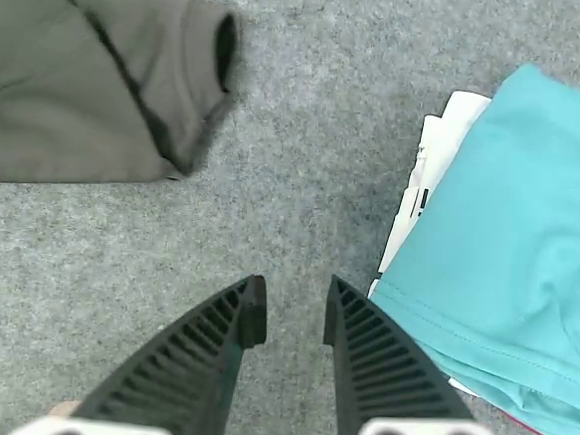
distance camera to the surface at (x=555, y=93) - 24.1cm.
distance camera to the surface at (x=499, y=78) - 30.2cm.
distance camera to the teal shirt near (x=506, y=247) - 24.0cm.
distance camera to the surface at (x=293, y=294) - 26.9cm.
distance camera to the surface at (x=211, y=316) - 11.5cm.
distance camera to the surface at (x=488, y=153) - 24.3cm.
